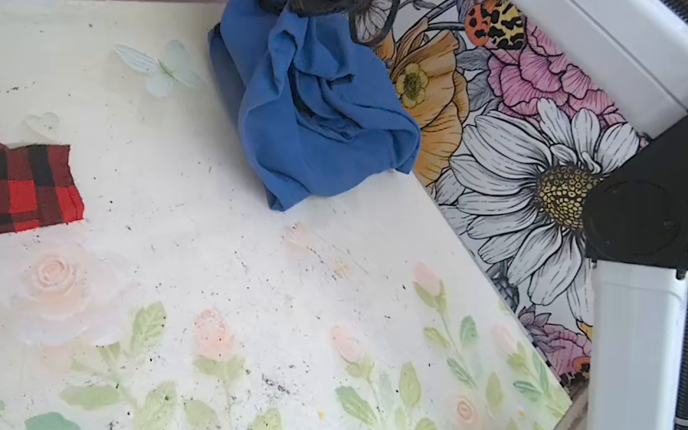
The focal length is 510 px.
(1) Estimate the distance between the camera and the surface at (x=573, y=160).
Solution: 0.788 metres
(2) Estimate the distance between the camera and the surface at (x=410, y=329).
Solution: 0.643 metres
(3) Estimate the distance between the camera and the surface at (x=348, y=402).
Solution: 0.528 metres
(4) Estimate the distance between the camera and the surface at (x=537, y=8).
Solution: 0.430 metres
(5) Estimate the distance between the camera and the surface at (x=60, y=142).
Solution: 0.472 metres
(6) Estimate the distance between the camera and the surface at (x=359, y=375).
Solution: 0.555 metres
(7) How much distance separates the camera from the surface at (x=493, y=148)?
Solution: 0.847 metres
